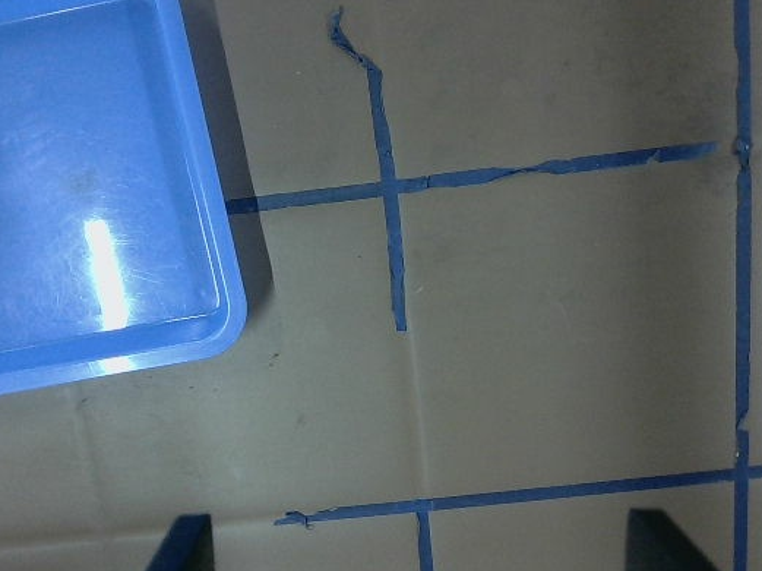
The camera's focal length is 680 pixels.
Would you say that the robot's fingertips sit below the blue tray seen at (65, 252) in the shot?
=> Yes.
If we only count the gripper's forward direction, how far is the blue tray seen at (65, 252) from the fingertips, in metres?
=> Close to 0.322 m.
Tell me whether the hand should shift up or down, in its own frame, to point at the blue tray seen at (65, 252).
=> You'd move up.
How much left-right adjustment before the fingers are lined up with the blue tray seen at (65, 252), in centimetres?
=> It's 22.5 cm to the left.
